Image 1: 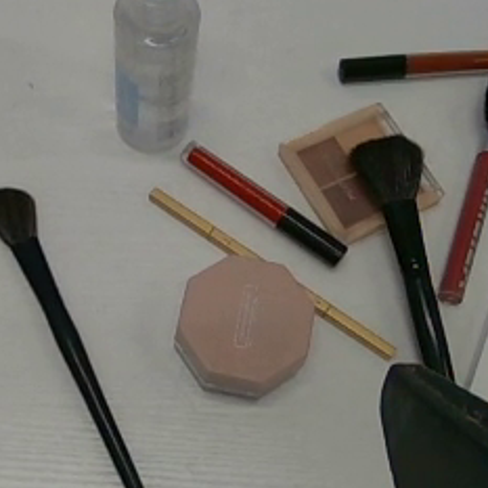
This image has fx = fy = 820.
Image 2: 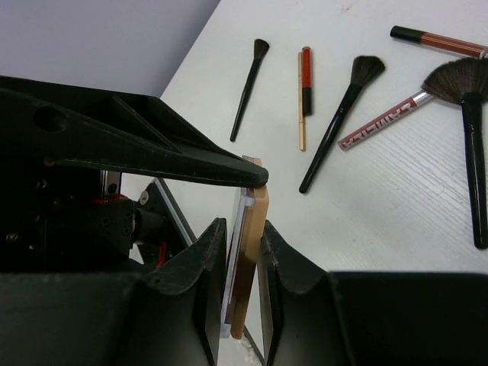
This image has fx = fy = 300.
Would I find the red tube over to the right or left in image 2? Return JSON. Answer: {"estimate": "right"}
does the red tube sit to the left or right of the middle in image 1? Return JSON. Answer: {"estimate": "right"}
